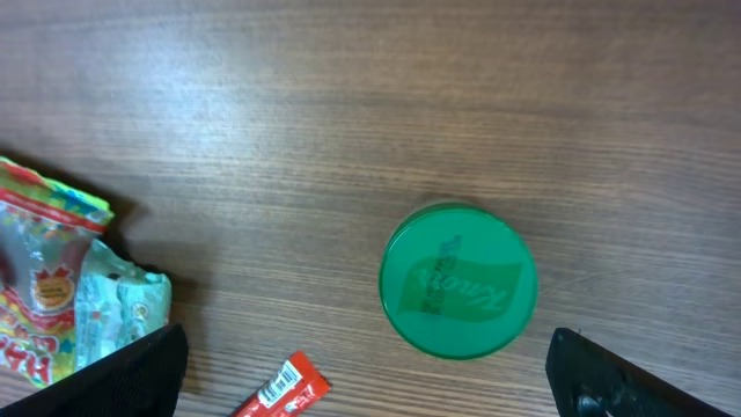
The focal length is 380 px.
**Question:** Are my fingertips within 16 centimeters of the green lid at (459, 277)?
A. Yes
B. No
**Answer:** A. Yes

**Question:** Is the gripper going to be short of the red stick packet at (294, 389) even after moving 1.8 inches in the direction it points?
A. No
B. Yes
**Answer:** B. Yes

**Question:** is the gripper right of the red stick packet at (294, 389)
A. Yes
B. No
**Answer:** A. Yes

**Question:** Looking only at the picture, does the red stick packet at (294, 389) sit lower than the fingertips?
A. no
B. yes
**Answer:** B. yes

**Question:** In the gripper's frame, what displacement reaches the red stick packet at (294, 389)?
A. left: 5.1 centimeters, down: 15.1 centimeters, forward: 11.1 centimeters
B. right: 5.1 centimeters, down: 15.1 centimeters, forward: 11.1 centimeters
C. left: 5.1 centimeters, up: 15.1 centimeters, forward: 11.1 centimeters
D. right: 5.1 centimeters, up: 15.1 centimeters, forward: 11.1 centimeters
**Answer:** A. left: 5.1 centimeters, down: 15.1 centimeters, forward: 11.1 centimeters

